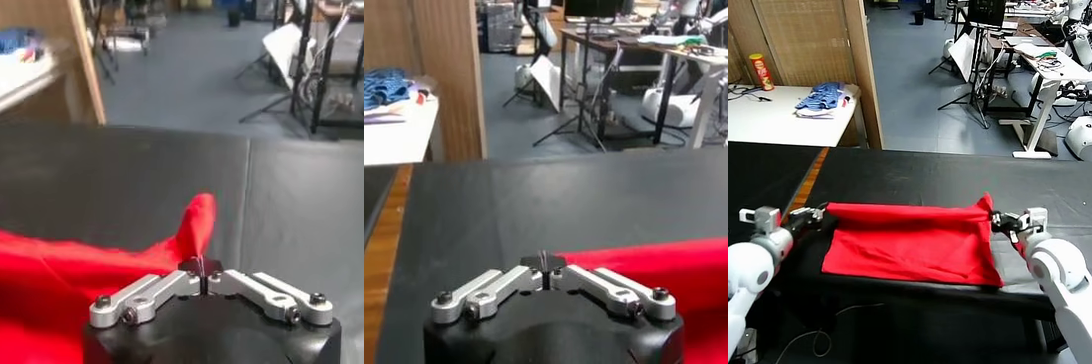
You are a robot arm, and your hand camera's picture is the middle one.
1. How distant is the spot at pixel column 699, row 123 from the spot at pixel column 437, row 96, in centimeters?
approx. 147.6 centimeters
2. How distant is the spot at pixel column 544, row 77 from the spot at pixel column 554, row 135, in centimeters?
approx. 80.3 centimeters
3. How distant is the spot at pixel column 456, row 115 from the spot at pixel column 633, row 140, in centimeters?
approx. 187.8 centimeters
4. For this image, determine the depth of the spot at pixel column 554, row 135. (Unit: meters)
approx. 2.721 meters
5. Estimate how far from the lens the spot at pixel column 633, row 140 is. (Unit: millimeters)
approx. 2688 millimeters
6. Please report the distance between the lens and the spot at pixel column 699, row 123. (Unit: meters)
approx. 1.855 meters
